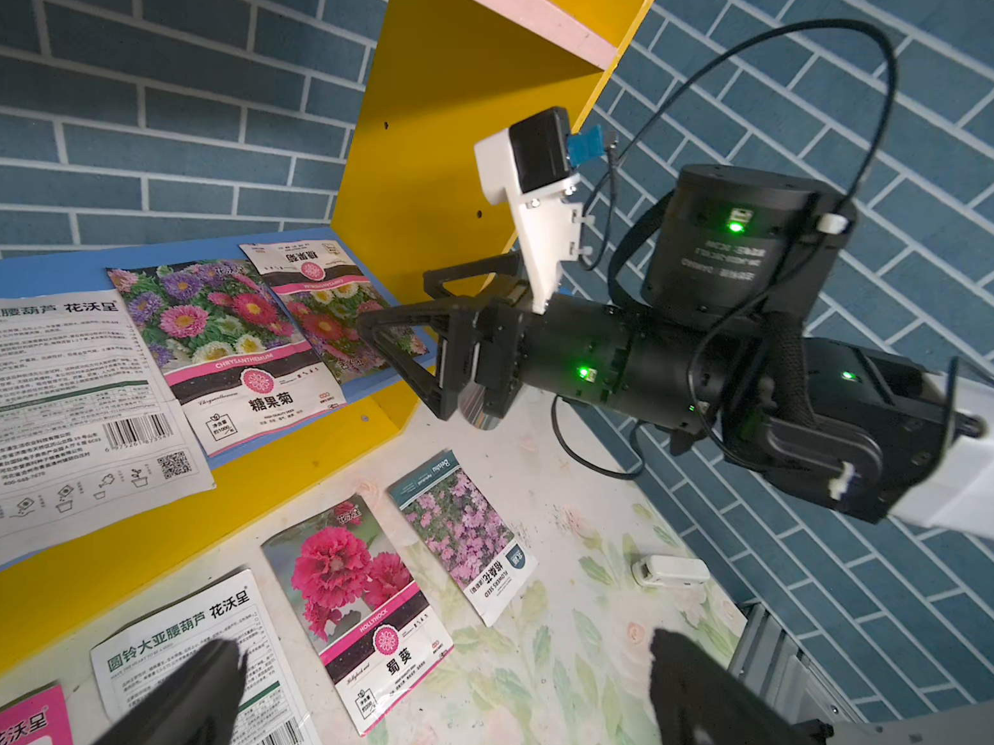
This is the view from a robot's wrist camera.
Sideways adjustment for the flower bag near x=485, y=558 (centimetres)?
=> Right by 4.8 cm.
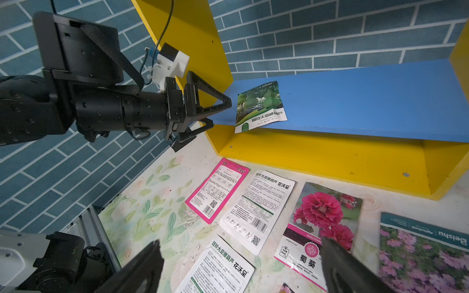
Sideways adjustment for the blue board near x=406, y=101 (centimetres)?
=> Right by 28.0 cm.
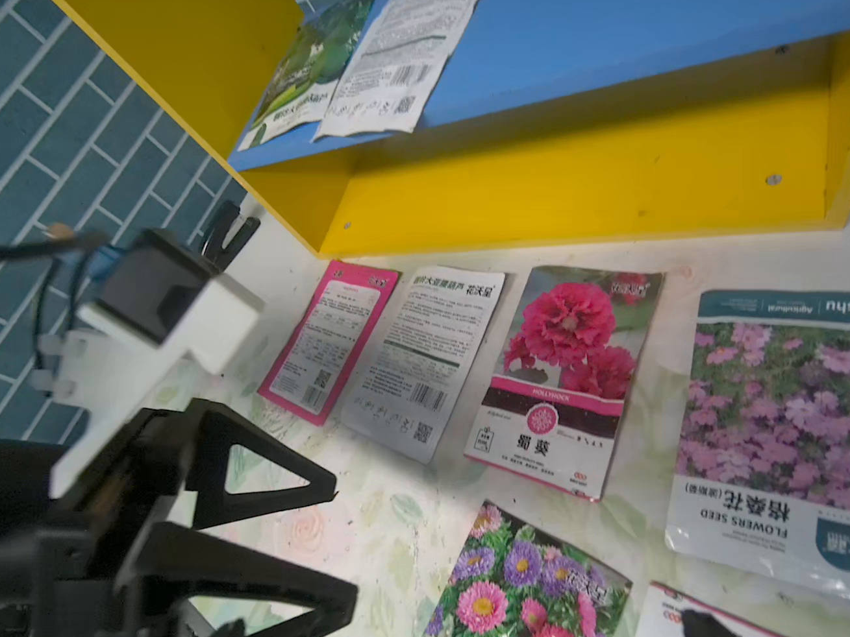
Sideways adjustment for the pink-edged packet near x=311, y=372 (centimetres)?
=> Left by 15.7 cm.
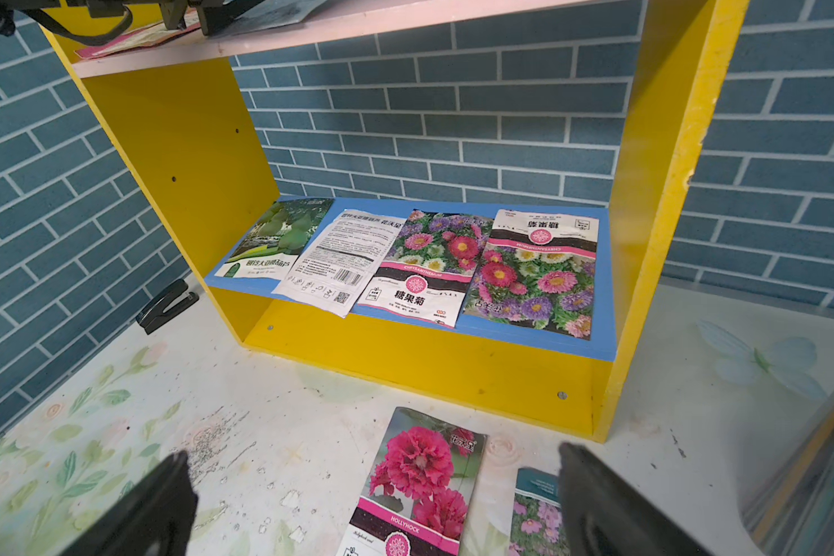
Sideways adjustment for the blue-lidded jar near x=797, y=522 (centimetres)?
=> Right by 31.4 cm.
